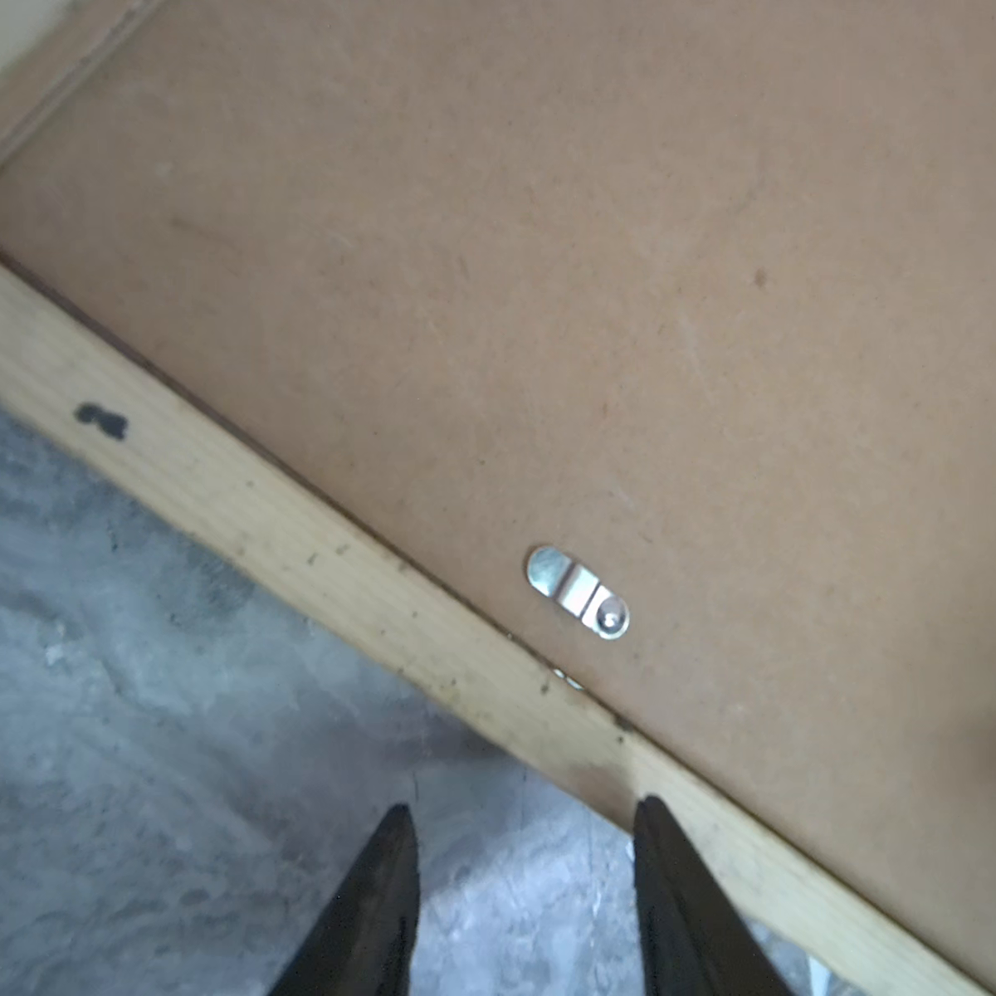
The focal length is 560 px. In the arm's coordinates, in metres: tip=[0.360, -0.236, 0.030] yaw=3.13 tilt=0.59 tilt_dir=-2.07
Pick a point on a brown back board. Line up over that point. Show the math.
Brown back board: pixel (842, 313)
Where the gripper would land: (490, 791)
Gap right in the picture ≈ 0.076 m
Gap up in the picture ≈ 0.094 m
Picture right, in the arm's axes = (cos(yaw), sin(yaw)) = (cos(3.13), sin(3.13)) = (-1.000, 0.012)
Picture up, in the arm's axes = (-sin(yaw), cos(yaw)) = (-0.012, -1.000)
Move = gap right · picture right + gap up · picture up = 0.076 · (-1.000, 0.012) + 0.094 · (-0.012, -1.000) = (-0.077, -0.093) m
Goal = tip + move = (0.360, -0.236) + (-0.077, -0.093) = (0.283, -0.329) m
Distance to move = √((-0.077)² + (-0.093)²) = 0.121 m
Lined up before moving (within 0.02 m)? 0.121 ≥ 0.02, so no
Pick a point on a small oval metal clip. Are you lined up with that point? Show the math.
Small oval metal clip: pixel (559, 575)
Where the gripper would land: (490, 791)
Gap right in the picture ≈ 0.009 m
Gap up in the picture ≈ 0.041 m
Picture right, in the arm's axes = (cos(yaw), sin(yaw)) = (cos(3.13), sin(3.13)) = (-1.000, 0.012)
Picture up, in the arm's axes = (-sin(yaw), cos(yaw)) = (-0.012, -1.000)
Move = gap right · picture right + gap up · picture up = 0.009 · (-1.000, 0.012) + 0.041 · (-0.012, -1.000) = (-0.009, -0.041) m
Goal = tip + move = (0.360, -0.236) + (-0.009, -0.041) = (0.351, -0.277) m
Distance to move = √((-0.009)² + (-0.041)²) = 0.042 m
Lined up (within 0.02 m)? 0.042 ≥ 0.02, so no
